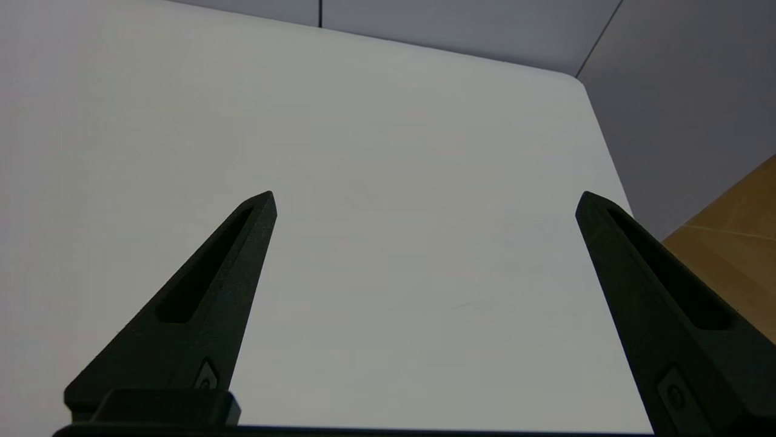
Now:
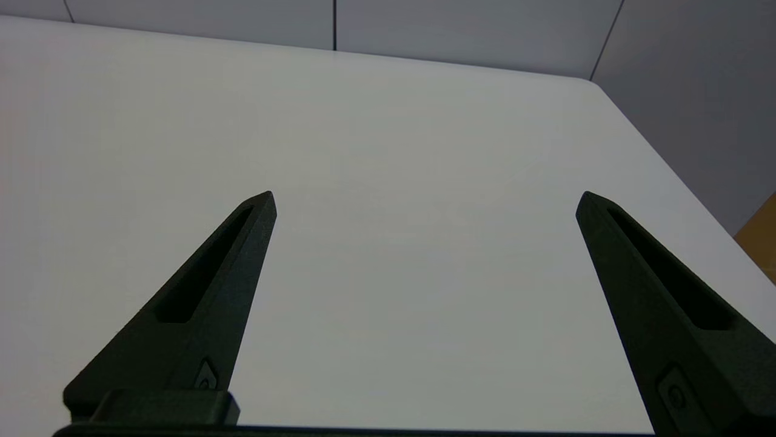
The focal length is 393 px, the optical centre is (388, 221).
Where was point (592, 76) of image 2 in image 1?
[578, 73]
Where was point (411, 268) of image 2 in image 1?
[378, 314]
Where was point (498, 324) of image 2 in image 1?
[442, 371]
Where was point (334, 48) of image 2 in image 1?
[322, 25]
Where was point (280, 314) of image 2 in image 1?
[267, 360]
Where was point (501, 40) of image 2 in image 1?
[495, 28]
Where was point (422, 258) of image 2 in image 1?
[387, 303]
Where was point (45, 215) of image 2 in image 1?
[56, 251]
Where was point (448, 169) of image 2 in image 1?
[422, 197]
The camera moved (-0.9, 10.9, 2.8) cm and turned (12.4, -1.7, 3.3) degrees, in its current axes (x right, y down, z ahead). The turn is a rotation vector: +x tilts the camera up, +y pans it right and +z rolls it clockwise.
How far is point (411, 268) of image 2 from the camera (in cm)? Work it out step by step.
Match in image 1: (378, 314)
Lens distortion: small
Corrected for the turn = (378, 314) rotated by (-12.4, 1.7, -3.3) degrees = (398, 410)
Shift in y = 410 - 268 = 142 px
Pixels from centre = 410 - 221 = 189 px
Depth = (focal length * move down - pixels from centre * move ahead) / shift = (393 * 10.9 - 189 * 2.8) / 142 = (4283.7 - 529.2) / 142 = 3754.5 / 142 = 26.4 cm
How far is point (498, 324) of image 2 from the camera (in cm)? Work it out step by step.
Match in image 1: (442, 371)
Lens distortion: small
Corrected for the turn = (442, 371) rotated by (-12.4, 1.7, -3.3) degrees = (473, 476)
Shift in y = 476 - 324 = 152 px
Pixels from centre = 476 - 221 = 255 px
Depth = (focal length * move down - pixels from centre * move ahead) / shift = (393 * 10.9 - 255 * 2.8) / 152 = (4283.7 - 714) / 152 = 3569.7 / 152 = 23.5 cm
